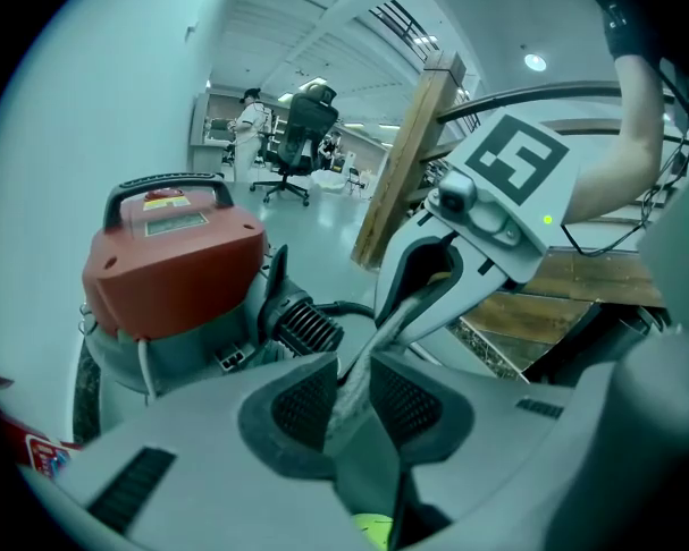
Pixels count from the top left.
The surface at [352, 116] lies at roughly 158.7 in from the camera.
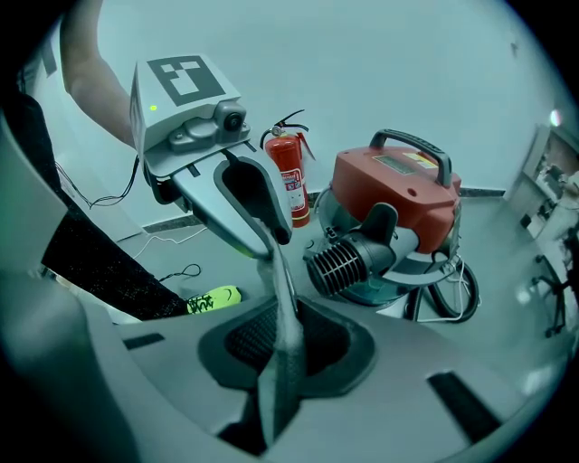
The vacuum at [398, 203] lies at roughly 4.7 in from the camera.
